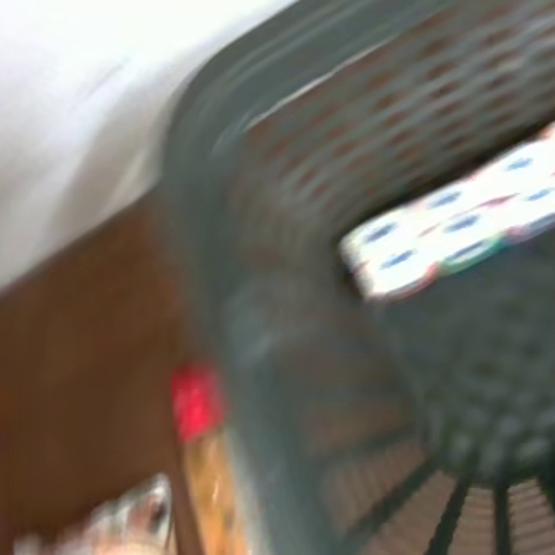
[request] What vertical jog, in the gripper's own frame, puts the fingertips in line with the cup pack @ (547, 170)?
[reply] Down: 4.1 centimeters
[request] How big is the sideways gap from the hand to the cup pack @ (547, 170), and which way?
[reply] Right: 19.5 centimeters
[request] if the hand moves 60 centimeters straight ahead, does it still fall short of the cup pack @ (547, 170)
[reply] No
